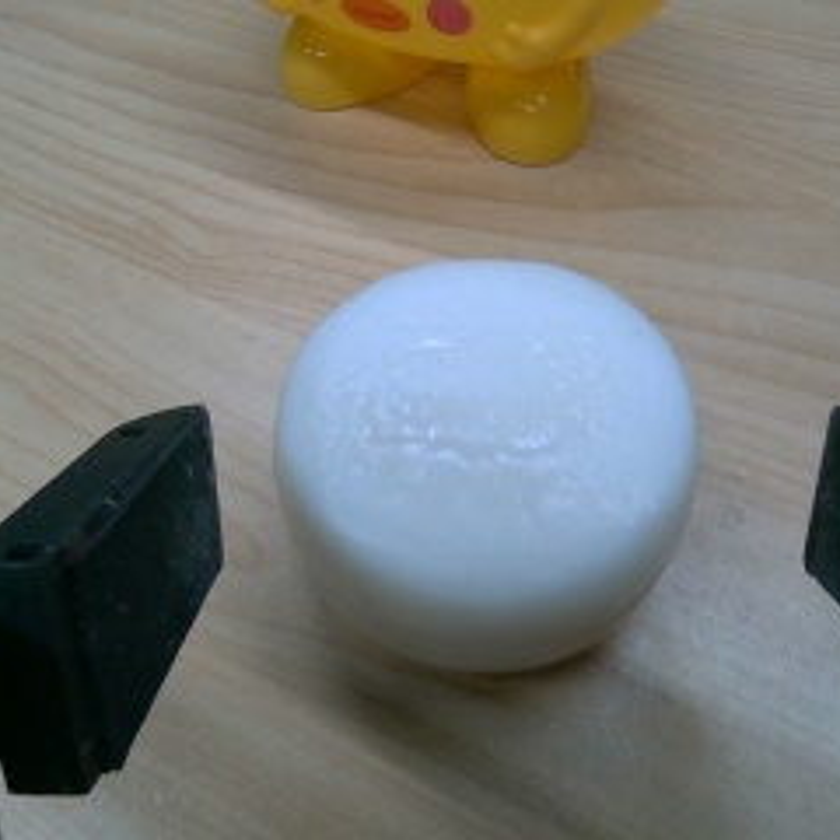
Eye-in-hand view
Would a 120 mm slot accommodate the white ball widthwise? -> Yep
